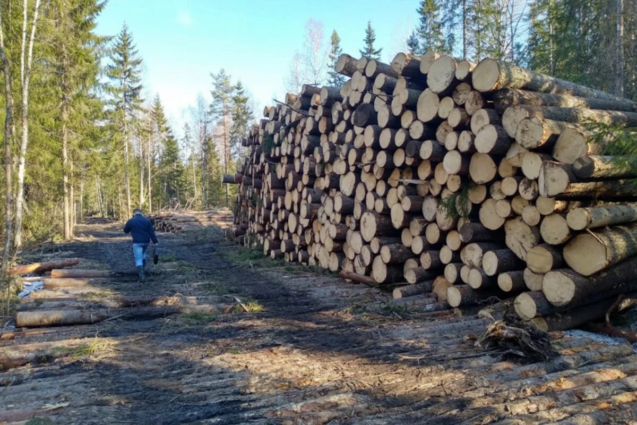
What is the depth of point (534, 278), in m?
5.43
